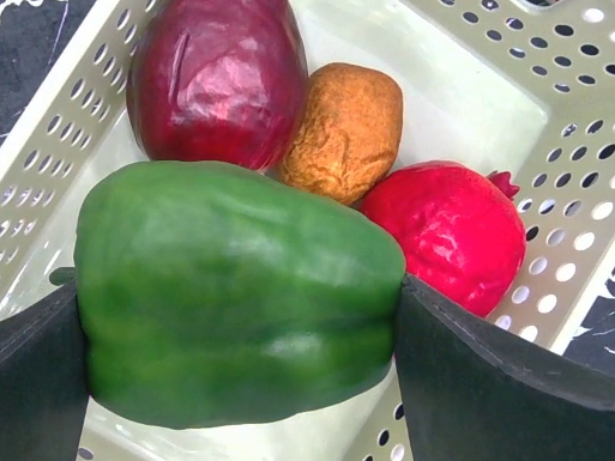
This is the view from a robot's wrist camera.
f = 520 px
- how far is the surface at (604,274) from the surface at (478,399) in real life
- 14.2 centimetres
- Does the surface at (73,207) lie beyond 10 centimetres of the camera? Reply YES or NO.
- YES
- Which one is less deep in the scene, the surface at (478,399) or the surface at (604,274)?
- The surface at (478,399)
- depth of the surface at (476,158)
- 28.4 centimetres
- is the camera less than 7.9 centimetres away from the surface at (192,243)
Reply YES or NO.
- NO
- Need depth of the surface at (331,184) from the camera.
- 22.7 centimetres
